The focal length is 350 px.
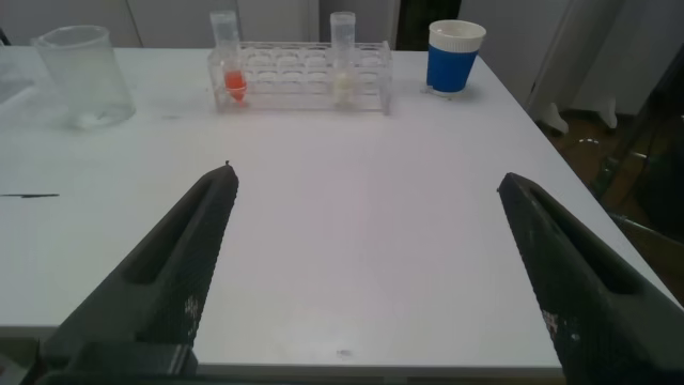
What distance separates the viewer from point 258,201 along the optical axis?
1.148 feet

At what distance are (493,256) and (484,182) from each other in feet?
0.332

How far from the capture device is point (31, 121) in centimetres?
46.1

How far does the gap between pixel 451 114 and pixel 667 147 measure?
1.311 metres

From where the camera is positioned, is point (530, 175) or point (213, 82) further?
point (213, 82)

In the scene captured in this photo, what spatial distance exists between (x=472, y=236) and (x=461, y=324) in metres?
0.090

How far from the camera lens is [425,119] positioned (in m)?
0.472

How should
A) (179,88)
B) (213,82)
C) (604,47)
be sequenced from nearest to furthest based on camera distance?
(213,82) → (179,88) → (604,47)

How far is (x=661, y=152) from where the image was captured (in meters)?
1.288

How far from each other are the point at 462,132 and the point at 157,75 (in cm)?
48.9

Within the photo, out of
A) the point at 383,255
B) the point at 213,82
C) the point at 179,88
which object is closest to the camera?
the point at 383,255

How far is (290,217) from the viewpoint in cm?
33.4

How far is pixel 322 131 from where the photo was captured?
44.6 centimetres

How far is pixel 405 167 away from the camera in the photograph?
0.393m

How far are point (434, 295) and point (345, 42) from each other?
33.2 centimetres

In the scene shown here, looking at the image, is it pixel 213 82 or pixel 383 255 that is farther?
pixel 213 82

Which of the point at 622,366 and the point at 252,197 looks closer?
the point at 622,366

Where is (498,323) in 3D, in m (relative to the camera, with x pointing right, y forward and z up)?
(0.120, 0.259, -0.095)

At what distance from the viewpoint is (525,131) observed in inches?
17.74

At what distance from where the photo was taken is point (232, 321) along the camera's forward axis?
0.848ft

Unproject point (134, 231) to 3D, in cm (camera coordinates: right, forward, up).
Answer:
(-19.0, 32.0, -3.3)

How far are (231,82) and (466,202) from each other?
33.8cm

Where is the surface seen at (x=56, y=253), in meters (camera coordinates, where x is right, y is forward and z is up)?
(-0.249, 0.302, -0.051)
